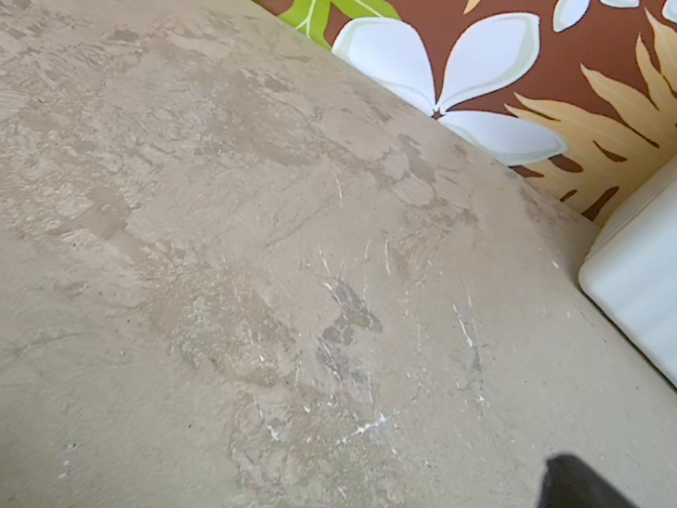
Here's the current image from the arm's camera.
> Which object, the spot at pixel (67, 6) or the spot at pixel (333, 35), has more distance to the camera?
The spot at pixel (333, 35)
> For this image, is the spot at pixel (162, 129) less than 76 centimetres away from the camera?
Yes
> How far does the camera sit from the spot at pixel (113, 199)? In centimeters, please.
Approx. 29.0 centimetres
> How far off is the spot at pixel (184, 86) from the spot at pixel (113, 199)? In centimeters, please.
Approx. 11.0 centimetres
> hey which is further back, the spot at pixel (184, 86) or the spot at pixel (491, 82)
The spot at pixel (491, 82)
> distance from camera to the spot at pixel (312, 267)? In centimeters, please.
Approx. 34.8 centimetres
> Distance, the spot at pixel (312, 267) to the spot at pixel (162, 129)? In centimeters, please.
Approx. 11.0 centimetres
